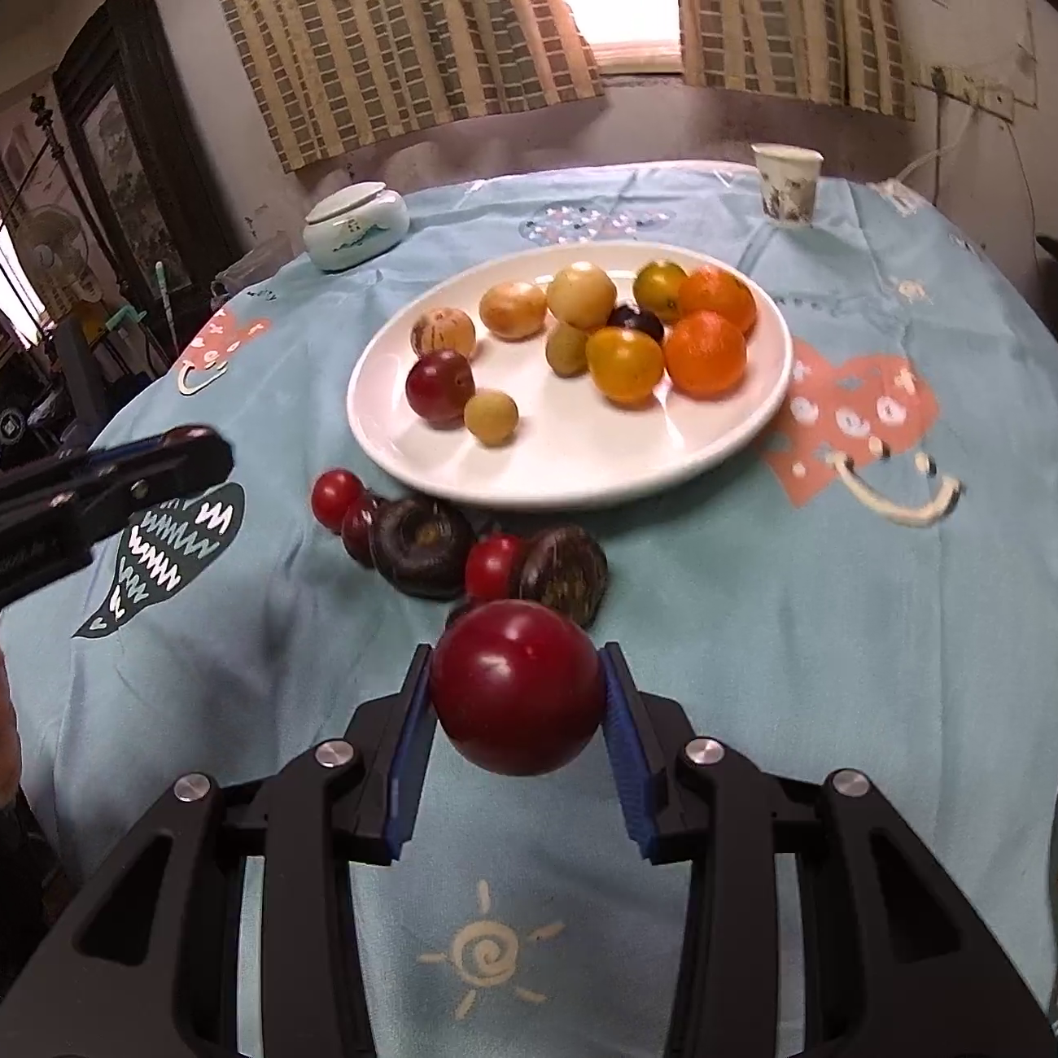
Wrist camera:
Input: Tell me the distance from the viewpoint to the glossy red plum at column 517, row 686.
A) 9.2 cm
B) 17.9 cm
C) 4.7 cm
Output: A
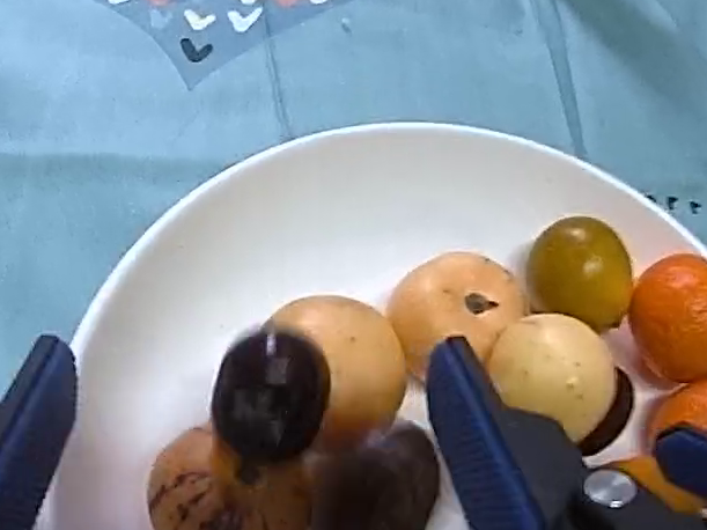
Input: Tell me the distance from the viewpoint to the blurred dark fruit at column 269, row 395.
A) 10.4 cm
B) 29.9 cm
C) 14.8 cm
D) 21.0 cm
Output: C
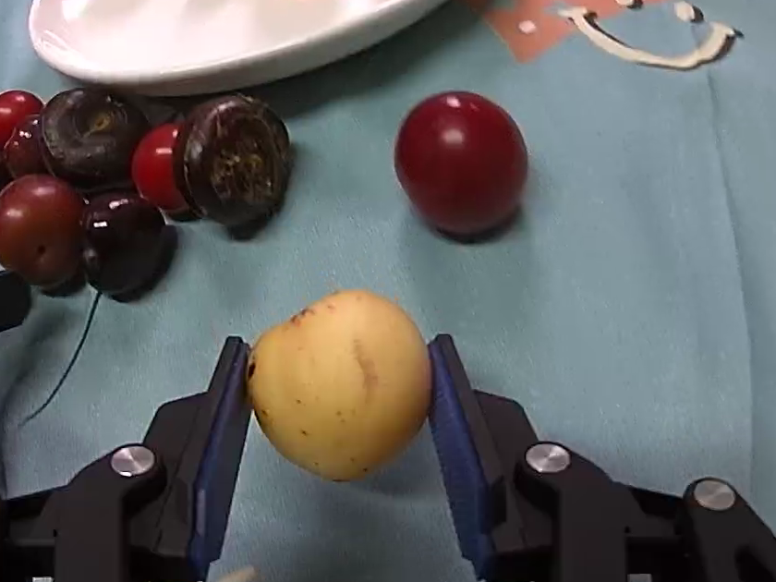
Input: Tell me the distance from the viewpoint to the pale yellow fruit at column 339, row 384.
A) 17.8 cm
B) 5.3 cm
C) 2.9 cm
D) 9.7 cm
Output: D
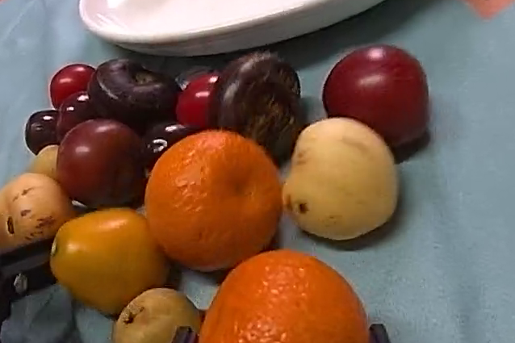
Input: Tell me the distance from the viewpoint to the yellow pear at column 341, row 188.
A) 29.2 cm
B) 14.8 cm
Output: B
